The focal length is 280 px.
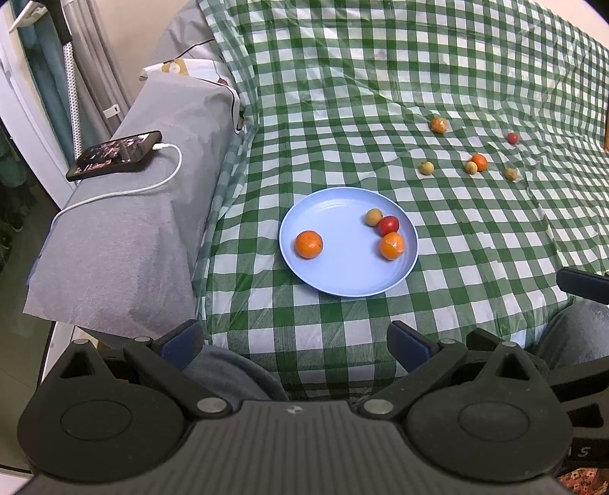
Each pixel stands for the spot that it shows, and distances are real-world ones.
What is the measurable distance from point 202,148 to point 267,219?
16.1 centimetres

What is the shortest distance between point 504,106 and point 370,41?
433 mm

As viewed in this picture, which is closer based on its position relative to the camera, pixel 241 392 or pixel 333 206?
pixel 241 392

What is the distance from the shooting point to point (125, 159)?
1.002 feet

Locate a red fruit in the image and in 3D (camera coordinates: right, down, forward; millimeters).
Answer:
[388,224], at (132, -43, 398)

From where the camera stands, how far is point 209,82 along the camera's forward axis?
19.37 inches

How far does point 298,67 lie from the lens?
0.58 metres

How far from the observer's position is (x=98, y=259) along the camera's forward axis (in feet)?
0.79

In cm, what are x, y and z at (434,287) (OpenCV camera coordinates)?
(18.8, 4.6, 35.8)

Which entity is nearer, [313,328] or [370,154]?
[313,328]

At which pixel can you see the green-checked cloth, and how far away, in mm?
[343, 95], 607 mm

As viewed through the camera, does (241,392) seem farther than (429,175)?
No

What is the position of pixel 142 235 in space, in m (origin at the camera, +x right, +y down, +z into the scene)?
(-0.173, -0.022, 0.282)

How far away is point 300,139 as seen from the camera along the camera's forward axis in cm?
57.8

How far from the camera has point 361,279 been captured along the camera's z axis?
0.37 metres

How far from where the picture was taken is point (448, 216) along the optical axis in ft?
1.41

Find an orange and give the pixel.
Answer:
(309, 244)

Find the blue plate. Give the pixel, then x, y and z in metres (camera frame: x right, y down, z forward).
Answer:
(334,284), at (0.048, 0.039, 0.371)

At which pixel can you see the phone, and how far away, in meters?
(114,155), 0.315 meters

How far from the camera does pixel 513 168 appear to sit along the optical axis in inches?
18.96

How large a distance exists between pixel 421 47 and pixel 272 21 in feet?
1.25

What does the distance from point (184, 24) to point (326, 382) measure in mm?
798
